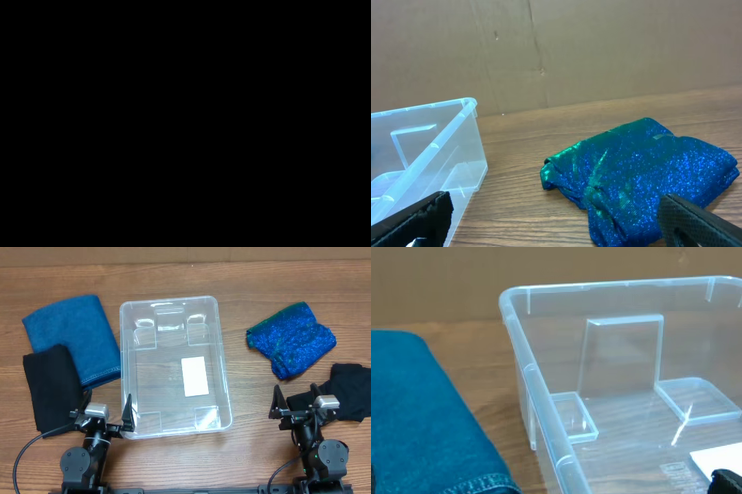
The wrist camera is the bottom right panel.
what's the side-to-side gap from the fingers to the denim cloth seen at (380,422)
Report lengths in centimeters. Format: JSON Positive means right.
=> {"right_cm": -13.3}
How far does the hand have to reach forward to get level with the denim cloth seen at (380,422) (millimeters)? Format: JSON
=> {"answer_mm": 164}
